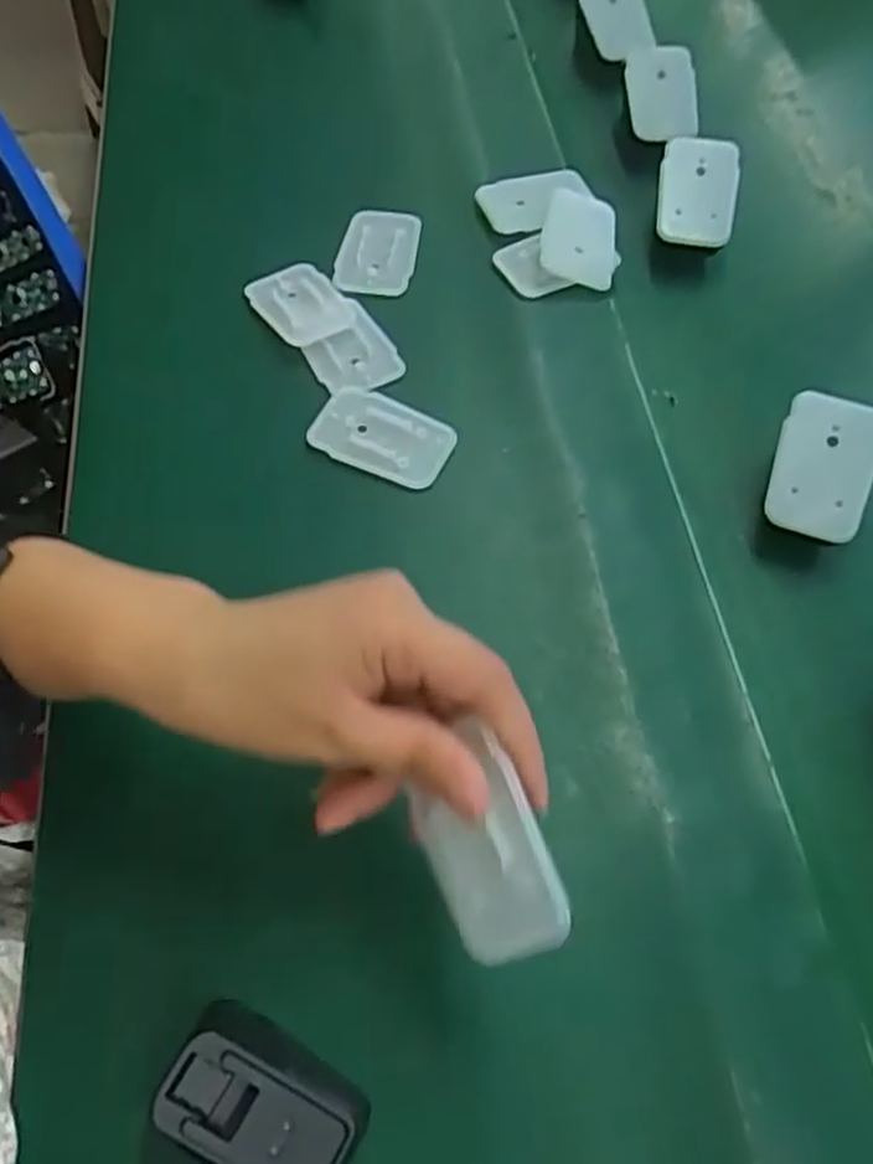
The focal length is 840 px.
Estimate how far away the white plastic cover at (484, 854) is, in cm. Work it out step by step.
Endpoints: (457, 719), (557, 948)
Actual size ≈ 7.5 cm
Apparent size = sqrt((557 - 457)^2 + (948 - 719)^2) = 250 px
Depth = focal length * actual size / apparent size = 840 * 7.5 / 250 = 25.2 cm
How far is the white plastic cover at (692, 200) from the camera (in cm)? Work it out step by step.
Endpoints: (699, 137), (699, 248)
Actual size ≈ 6.3 cm
Apparent size = 248 - 137 = 111 px
Depth = focal length * actual size / apparent size = 840 * 6.3 / 111 = 47.7 cm
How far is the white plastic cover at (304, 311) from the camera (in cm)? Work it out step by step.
Endpoints: (271, 274), (330, 337)
Actual size ≈ 4.9 cm
Apparent size = sqrt((330 - 271)^2 + (337 - 274)^2) = 86 px
Depth = focal length * actual size / apparent size = 840 * 4.9 / 86 = 47.9 cm
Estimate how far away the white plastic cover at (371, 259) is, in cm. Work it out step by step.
Endpoints: (336, 257), (417, 257)
Actual size ≈ 4.8 cm
Apparent size = 417 - 336 = 81 px
Depth = focal length * actual size / apparent size = 840 * 4.8 / 81 = 49.8 cm
